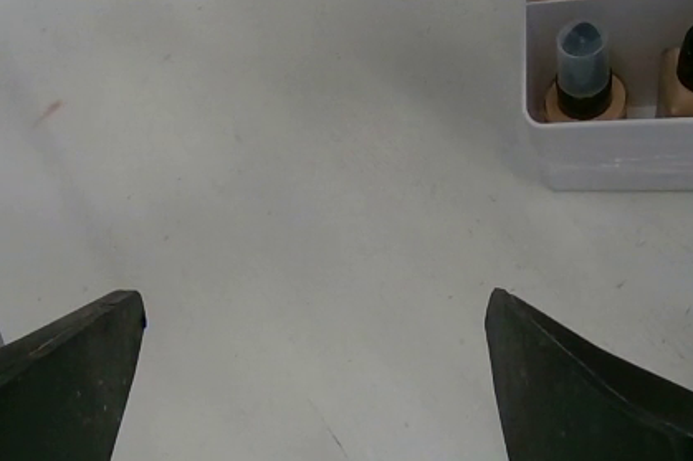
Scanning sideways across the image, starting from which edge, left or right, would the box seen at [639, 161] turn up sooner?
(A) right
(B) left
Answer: (A) right
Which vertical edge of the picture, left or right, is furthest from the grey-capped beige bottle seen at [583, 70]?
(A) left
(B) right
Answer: (A) left
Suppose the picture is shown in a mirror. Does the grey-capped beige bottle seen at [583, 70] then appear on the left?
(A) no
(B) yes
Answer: (B) yes
